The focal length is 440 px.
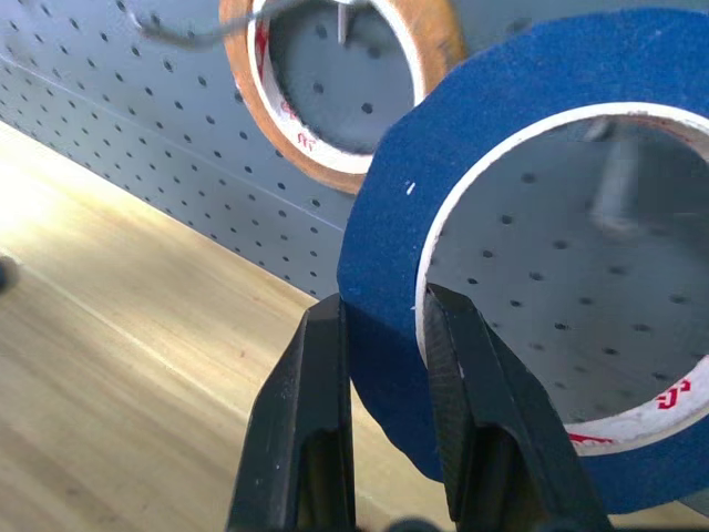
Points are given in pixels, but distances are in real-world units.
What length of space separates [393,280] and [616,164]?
0.10m

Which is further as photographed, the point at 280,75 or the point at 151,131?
the point at 151,131

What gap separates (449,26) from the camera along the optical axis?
0.450 ft

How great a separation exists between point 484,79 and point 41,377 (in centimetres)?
32.4

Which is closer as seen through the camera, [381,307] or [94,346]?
[381,307]

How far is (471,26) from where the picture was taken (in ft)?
0.46

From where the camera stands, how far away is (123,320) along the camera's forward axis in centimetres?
31.5

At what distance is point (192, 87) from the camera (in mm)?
236

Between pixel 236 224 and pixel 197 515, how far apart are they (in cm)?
18.8

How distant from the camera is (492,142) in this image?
0.295 ft

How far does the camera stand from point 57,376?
0.29 m

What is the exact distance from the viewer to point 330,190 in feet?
0.77

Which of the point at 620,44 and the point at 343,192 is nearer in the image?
the point at 620,44

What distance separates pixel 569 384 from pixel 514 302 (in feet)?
0.22

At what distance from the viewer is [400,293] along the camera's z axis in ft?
0.31

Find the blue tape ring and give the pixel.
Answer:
(521, 255)

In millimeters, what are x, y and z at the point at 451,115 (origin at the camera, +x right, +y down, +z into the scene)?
(21, -31, 91)

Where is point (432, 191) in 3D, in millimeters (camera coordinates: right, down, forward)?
(18, -16, 93)
